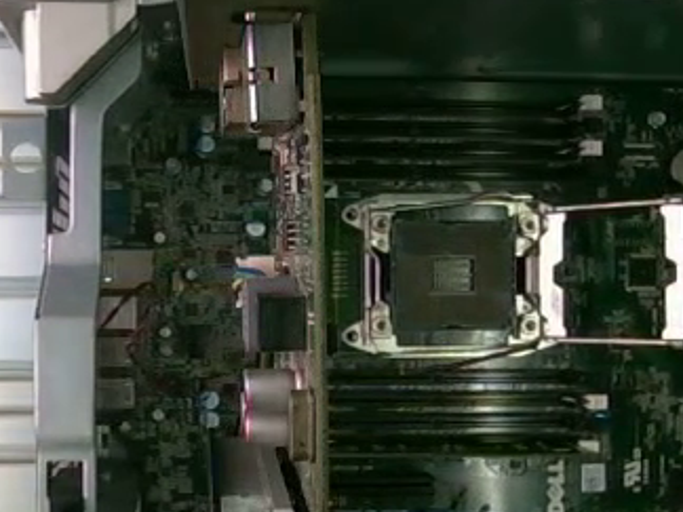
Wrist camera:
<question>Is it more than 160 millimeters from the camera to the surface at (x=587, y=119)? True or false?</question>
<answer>true</answer>
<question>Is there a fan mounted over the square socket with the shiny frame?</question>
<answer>No, the square socket has no fan over it.</answer>
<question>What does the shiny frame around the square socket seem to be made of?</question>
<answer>It seems to be made of metal.</answer>
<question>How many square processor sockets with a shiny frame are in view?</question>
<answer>Just one.</answer>
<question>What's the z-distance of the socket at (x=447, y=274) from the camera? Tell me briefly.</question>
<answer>Somewhere near 392 millimeters.</answer>
